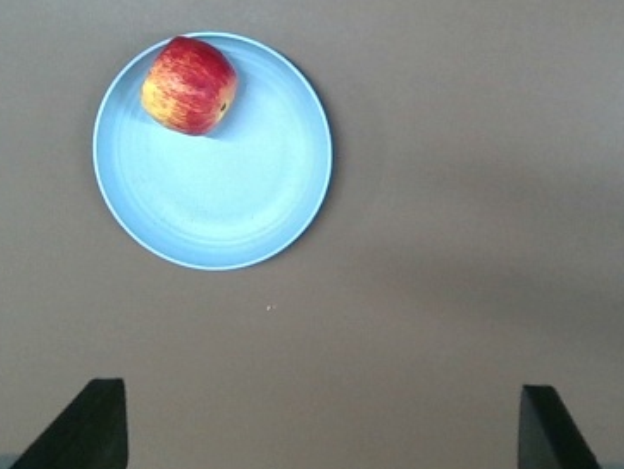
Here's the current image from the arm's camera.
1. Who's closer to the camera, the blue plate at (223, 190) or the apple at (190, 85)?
apple
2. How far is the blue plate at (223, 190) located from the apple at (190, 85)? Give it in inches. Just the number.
4.4
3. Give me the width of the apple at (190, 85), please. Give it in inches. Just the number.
2.6
